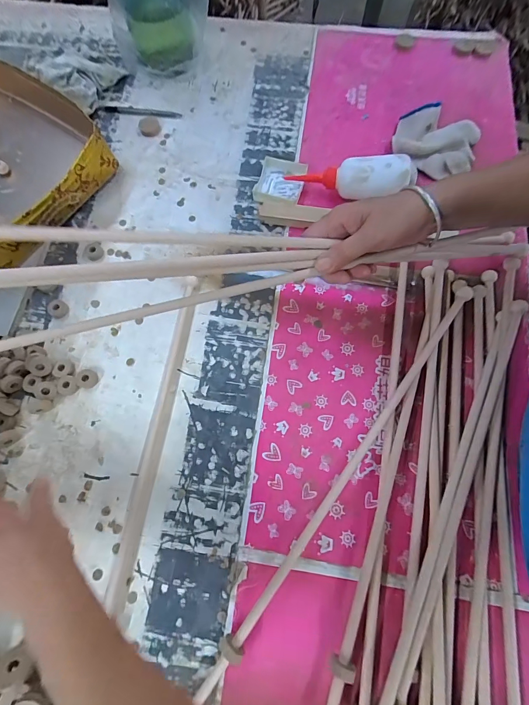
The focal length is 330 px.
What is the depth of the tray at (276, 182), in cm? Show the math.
Edge pixels: (259, 178), (303, 187)
True size ≈ 7.2 cm
Size in pixels = sqrt((303 - 259)^2 + (187 - 178)^2) = 45 px
Depth = focal length * true size / size in pixels = 330 * 7.2 / 45 = 52.8 cm
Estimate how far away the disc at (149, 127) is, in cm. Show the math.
Edge pixels: (138, 126), (161, 126)
True size ≈ 4.0 cm
Size in pixels = 161 - 138 = 23 px
Depth = focal length * true size / size in pixels = 330 * 4.0 / 23 = 57.4 cm
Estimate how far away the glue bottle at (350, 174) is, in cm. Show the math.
Edge pixels: (287, 180), (412, 162)
True size ≈ 19.5 cm
Size in pixels = sqrt((412 - 287)^2 + (180 - 162)^2) = 126 px
Depth = focal length * true size / size in pixels = 330 * 19.5 / 126 = 51.1 cm
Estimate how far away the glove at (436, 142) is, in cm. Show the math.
Edge pixels: (398, 120), (473, 162)
True size ≈ 13.8 cm
Size in pixels = sqrt((473 - 398)^2 + (162 - 120)^2) = 86 px
Depth = focal length * true size / size in pixels = 330 * 13.8 / 86 = 53.0 cm
